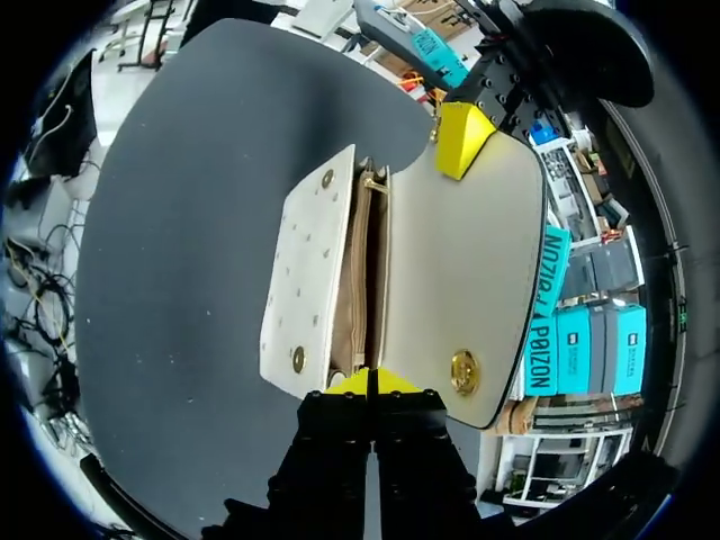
> Let me know the depth of the gold clasp at x=464, y=371. I need it in centimeters.
8.9 centimeters
> I need to know which is nearer the camera, the surface at x=540, y=385 or the surface at x=434, y=226.
the surface at x=434, y=226
> depth check: the surface at x=259, y=405 beyond the surface at x=491, y=318?
yep
> Which is nearer to the camera, would you say: the surface at x=180, y=303 or the surface at x=257, y=336?
the surface at x=180, y=303
> Tell me if the surface at x=179, y=263 is beyond 33 centimeters from the camera.
nope
